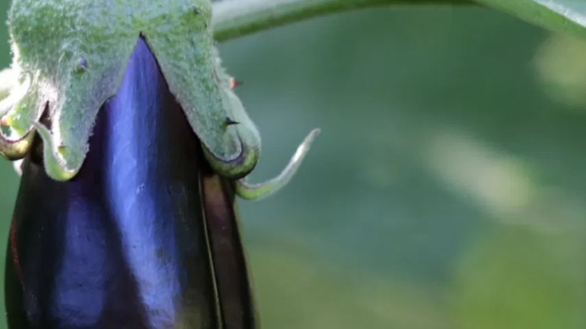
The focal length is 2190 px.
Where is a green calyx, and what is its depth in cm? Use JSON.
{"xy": [96, 51], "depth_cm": 42.4}
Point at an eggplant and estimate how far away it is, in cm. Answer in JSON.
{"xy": [135, 284], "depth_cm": 40.6}
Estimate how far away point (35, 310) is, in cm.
41.0
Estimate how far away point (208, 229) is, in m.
0.42
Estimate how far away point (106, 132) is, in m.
0.41
